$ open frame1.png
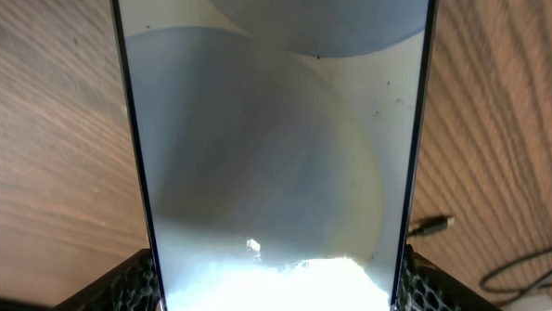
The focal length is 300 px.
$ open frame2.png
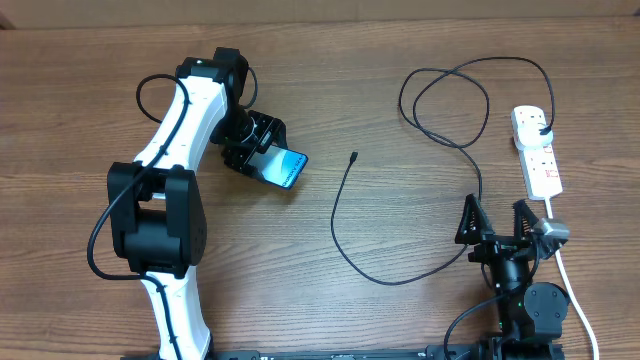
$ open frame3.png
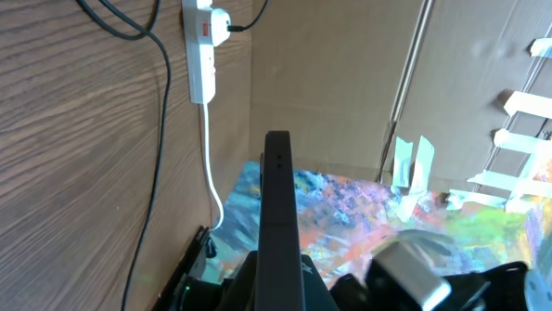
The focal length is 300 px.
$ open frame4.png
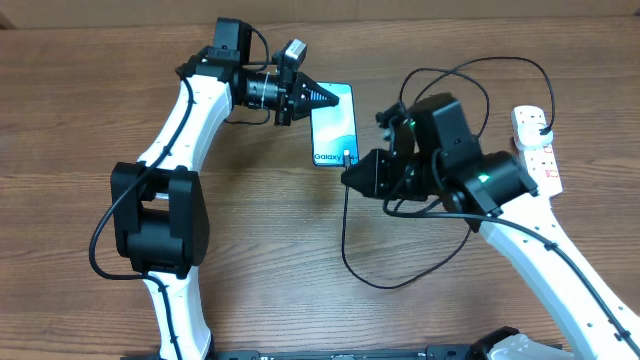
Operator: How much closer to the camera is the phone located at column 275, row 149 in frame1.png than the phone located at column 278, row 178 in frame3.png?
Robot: 0.8 inches.
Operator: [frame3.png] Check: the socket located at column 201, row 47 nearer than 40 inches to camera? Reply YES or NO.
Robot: YES.
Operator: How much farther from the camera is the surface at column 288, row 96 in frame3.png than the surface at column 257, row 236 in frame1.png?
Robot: 31.7 inches.
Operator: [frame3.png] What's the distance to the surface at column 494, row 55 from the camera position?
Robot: 29.0 inches.
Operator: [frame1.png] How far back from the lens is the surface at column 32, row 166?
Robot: 6.4 inches.
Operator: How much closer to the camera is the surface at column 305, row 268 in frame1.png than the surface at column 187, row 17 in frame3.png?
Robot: 14.2 inches.
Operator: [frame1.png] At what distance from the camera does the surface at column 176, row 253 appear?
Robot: 3.4 inches.
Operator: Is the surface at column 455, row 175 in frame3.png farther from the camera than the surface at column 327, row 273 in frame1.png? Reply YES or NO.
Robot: YES.
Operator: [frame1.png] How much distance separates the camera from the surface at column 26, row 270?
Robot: 10.2 inches.
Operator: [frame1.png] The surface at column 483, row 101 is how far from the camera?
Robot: 5.6 inches.
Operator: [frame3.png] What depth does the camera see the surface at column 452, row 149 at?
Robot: 34.2 inches.
